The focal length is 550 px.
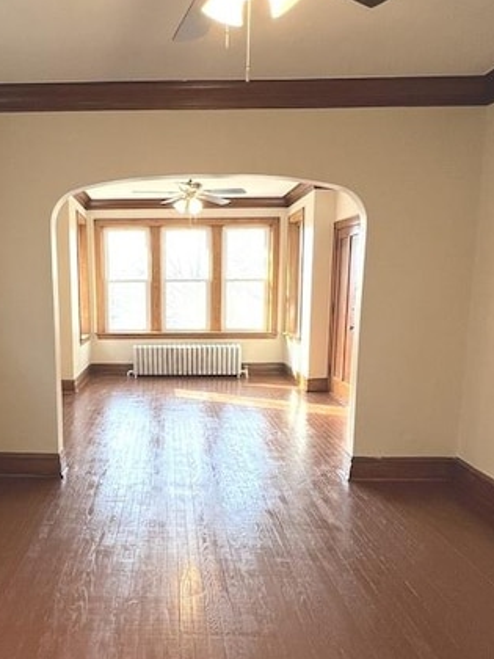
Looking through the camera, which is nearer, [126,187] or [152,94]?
[152,94]

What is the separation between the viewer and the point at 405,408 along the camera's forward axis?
13.9 feet

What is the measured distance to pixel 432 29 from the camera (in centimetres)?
320

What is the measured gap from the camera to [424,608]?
2.60m

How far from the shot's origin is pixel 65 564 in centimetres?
269

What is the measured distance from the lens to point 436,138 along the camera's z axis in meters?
4.09

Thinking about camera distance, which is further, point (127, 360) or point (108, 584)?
point (127, 360)

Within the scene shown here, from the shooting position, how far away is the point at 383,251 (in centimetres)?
411

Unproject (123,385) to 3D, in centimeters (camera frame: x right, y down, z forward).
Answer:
(-179, 81, 750)

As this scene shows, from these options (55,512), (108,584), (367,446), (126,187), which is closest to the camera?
(108,584)

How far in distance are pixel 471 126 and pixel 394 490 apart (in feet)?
8.33

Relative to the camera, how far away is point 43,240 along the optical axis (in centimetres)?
375

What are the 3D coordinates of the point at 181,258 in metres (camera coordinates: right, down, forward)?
(-1.06, -1.05, 8.31)

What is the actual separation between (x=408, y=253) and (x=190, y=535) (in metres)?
2.46

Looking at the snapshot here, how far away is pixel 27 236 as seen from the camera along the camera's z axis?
12.2 ft

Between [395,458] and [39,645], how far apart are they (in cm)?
293

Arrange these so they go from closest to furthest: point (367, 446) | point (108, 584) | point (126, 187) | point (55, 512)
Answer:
1. point (108, 584)
2. point (55, 512)
3. point (367, 446)
4. point (126, 187)

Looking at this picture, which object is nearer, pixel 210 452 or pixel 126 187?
pixel 210 452

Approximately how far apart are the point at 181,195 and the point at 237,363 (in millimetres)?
2731

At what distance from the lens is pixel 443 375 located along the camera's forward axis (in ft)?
13.9

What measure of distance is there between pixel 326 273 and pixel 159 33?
456 centimetres

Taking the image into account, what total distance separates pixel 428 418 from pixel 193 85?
287cm

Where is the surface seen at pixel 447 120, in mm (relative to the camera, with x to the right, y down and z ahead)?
(1284, -1374, 4084)
